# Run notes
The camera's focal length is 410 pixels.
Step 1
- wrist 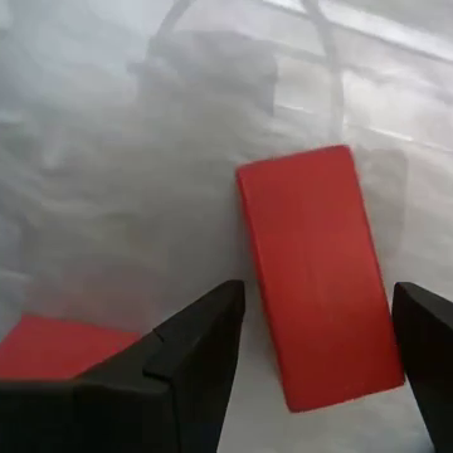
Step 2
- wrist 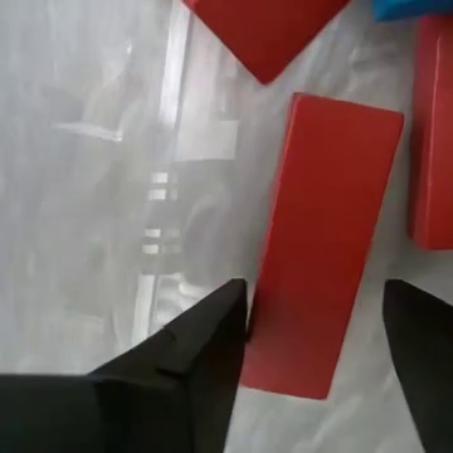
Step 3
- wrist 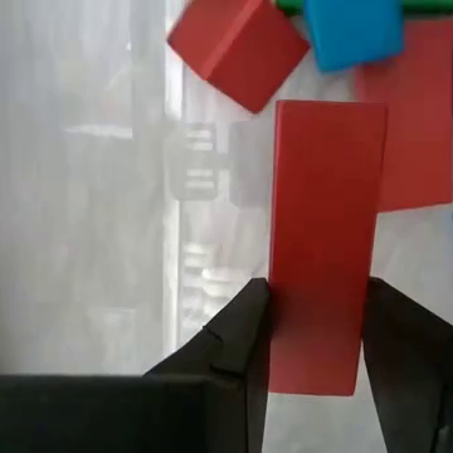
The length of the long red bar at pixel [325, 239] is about 0.072 m.
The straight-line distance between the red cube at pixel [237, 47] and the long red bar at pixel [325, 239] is 0.072 m.
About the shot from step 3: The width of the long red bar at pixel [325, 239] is 0.023 m.
